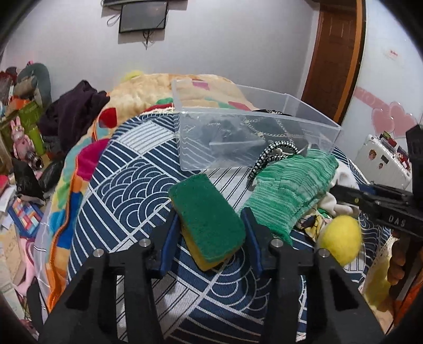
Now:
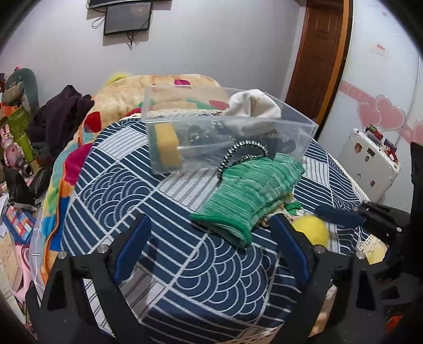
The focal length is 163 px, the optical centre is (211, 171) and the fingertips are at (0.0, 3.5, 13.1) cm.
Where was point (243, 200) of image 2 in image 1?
[280, 203]
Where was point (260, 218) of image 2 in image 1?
[297, 219]
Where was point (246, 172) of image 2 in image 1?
[280, 173]
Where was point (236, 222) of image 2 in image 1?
[275, 226]
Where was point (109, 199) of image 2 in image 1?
[132, 196]
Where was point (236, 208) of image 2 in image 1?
[274, 212]
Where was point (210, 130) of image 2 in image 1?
[241, 128]
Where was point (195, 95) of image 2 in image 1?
[214, 95]
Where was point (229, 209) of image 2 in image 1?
[267, 213]
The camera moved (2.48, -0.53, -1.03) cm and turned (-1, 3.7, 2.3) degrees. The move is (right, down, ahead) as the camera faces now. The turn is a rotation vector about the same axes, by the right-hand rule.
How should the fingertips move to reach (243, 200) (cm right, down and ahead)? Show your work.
In image 1: (280, 203)
Lens distortion: too large to triangulate
Depth ≈ 14.1 cm
Right of the camera = (x − centre x) × depth ÷ focal length = (243 − 211) × 14.1 ÷ 163 = 2.8 cm
Down from the camera = (y − centre y) × depth ÷ focal length = (200 − 171) × 14.1 ÷ 163 = 2.5 cm
From the fingertips = (right, down, depth) − fingertips = (2.8, 2.5, 14.1) − (0.0, 3.5, 13.1) = (2.8, -1.0, 1.0) cm
Would closing now pinch that exact spot? maybe
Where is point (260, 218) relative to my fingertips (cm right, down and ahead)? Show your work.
In image 1: (297, 219)
Lens distortion: too large to triangulate
Depth ≈ 14.0 cm
Right of the camera ≈ 4.4 cm
Down from the camera ≈ 4.3 cm
From the fingertips = (right, down, depth) − fingertips = (4.4, 4.3, 14.0) − (0.0, 3.5, 13.1) = (4.4, 0.8, 0.9) cm
Would closing now pinch that exact spot? maybe
